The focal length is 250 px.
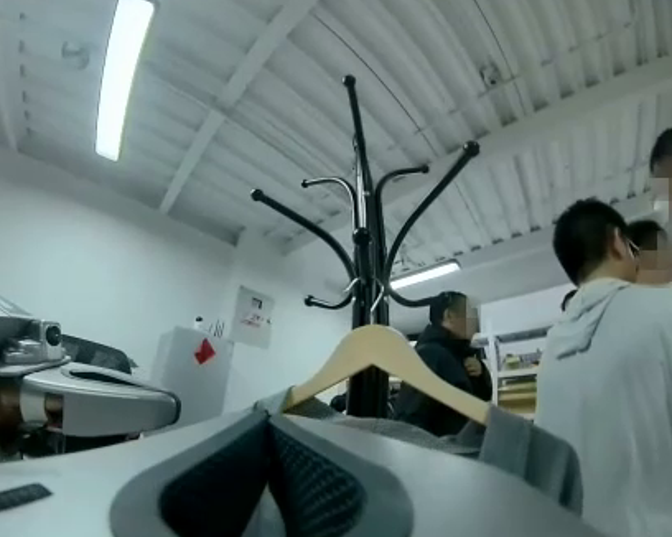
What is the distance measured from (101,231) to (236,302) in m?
1.46

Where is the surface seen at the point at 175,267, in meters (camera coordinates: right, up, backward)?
(-1.518, 0.033, -2.037)

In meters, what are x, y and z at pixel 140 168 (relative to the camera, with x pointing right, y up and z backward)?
(-1.728, 0.992, -1.758)

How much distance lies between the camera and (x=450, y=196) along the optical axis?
2.25 metres

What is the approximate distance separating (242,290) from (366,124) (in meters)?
1.81

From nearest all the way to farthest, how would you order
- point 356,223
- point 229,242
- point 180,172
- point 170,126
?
1. point 356,223
2. point 170,126
3. point 180,172
4. point 229,242

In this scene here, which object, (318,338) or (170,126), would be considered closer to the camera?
(170,126)

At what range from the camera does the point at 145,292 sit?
1.75 m

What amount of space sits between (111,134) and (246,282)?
1.76m

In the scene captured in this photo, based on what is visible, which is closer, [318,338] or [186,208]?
[186,208]

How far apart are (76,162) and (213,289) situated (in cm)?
193.4

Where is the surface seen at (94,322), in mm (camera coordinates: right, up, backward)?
(-1899, -407, -1343)

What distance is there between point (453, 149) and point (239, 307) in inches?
89.08

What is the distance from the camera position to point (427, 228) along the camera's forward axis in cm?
265.4

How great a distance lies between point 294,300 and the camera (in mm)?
2849

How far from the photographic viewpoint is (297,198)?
2297mm

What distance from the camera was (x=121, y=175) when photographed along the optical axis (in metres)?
1.78

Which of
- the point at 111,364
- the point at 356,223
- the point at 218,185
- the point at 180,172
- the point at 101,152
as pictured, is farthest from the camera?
the point at 218,185

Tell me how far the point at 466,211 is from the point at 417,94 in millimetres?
1303

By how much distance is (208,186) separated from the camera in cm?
208.4

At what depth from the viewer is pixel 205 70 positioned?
1.18 metres

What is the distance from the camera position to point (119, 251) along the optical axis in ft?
5.40

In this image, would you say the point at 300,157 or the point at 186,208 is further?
the point at 186,208
